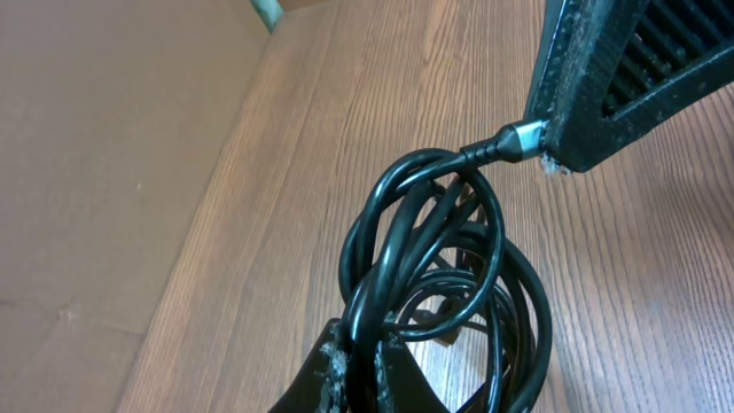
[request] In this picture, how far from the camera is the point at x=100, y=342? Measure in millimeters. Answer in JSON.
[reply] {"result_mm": 495}
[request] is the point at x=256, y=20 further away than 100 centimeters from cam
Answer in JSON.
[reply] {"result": false}
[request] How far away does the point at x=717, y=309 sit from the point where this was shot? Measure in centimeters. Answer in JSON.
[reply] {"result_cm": 32.2}
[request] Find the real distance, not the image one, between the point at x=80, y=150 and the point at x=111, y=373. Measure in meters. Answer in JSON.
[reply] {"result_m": 0.304}
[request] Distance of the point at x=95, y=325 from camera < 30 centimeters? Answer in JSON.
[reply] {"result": false}
